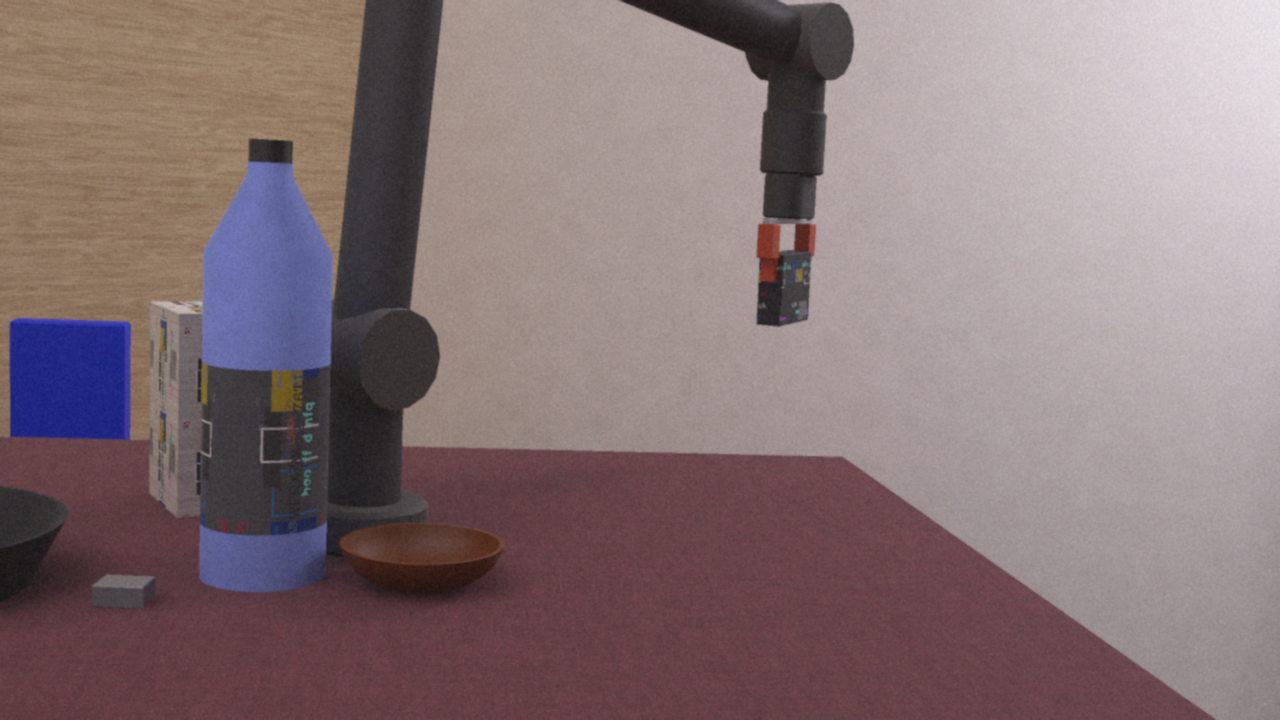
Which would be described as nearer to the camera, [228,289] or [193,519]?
[228,289]

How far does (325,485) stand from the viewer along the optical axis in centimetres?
100.6

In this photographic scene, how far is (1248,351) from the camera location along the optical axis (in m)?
2.941

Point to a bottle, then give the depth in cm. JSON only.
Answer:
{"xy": [265, 385], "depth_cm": 95.6}

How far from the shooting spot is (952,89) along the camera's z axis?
129.39 inches

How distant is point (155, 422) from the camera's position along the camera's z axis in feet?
3.994

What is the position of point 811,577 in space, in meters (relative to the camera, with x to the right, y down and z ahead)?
(0.132, 0.168, 1.082)

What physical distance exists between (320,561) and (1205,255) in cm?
246.2

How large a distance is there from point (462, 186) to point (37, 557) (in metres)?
3.355

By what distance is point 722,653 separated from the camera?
2.931 feet

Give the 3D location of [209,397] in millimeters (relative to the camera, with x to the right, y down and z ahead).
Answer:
(-297, 26, 968)

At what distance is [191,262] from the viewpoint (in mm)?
3969

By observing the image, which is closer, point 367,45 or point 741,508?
point 367,45

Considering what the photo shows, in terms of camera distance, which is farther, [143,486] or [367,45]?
[143,486]

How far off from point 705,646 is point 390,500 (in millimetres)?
315

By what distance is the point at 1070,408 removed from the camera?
3173mm

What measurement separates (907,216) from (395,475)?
96.98 inches

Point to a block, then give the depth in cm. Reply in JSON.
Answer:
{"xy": [123, 591], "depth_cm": 92.0}

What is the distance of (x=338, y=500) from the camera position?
1.089 metres
